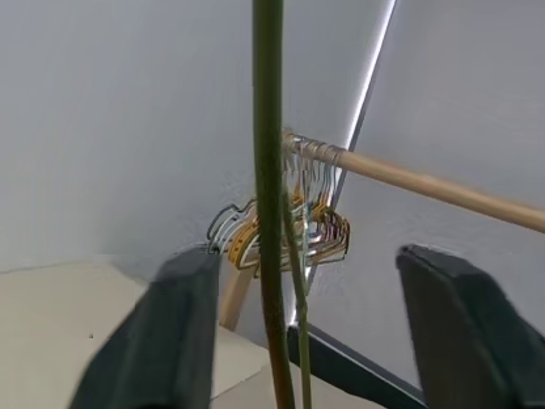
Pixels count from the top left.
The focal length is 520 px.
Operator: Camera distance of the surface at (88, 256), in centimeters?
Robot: 81.7 centimeters.
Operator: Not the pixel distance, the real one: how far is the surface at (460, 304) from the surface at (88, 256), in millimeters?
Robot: Somewhere around 812 millimeters.
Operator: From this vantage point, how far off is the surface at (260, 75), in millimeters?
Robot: It's 72 millimeters away.
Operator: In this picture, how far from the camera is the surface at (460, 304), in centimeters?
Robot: 7.5 centimeters.
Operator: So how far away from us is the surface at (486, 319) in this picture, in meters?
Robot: About 0.072 meters from the camera.
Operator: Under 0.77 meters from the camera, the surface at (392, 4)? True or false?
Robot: false
